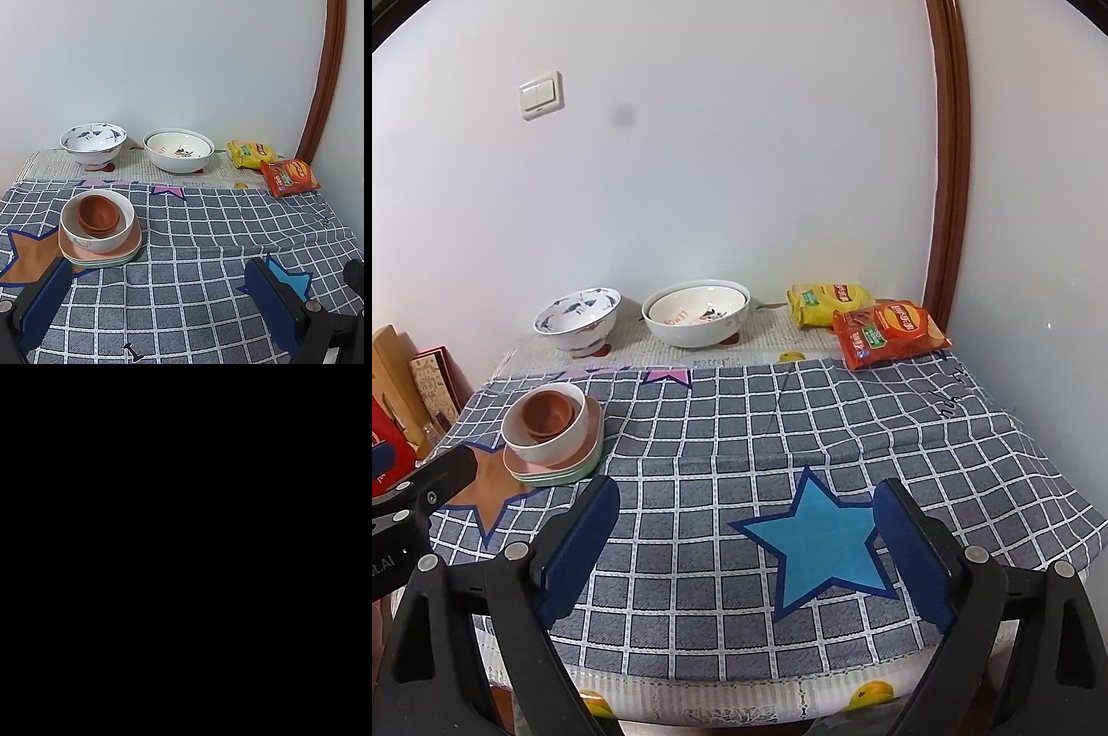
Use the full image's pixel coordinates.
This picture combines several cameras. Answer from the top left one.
dist the white bowl @ <96, 244> to the blue-patterned bowl @ <92, 143> (centimeters)? 40.9 cm
Depth to the point at <323, 111>, please. Give it in centimeters. 70.4 cm
In this picture, how far from the camera is the point at <260, 323> (centimeters)? 28.9 cm
Can you tell how far the blue-patterned bowl @ <92, 143> is from the camera (centimeters)? 62.5 cm
How much farther from the camera is the point at <262, 94> than the checked cloth @ <199, 229> (centimeters)? 24.0 cm
The point at <262, 94> and the checked cloth @ <199, 229>: distance (centimeters)? 52.2 cm
Give me the range from the camera to the white bowl @ <96, 244>. Give it in centimeters. 30.2 cm
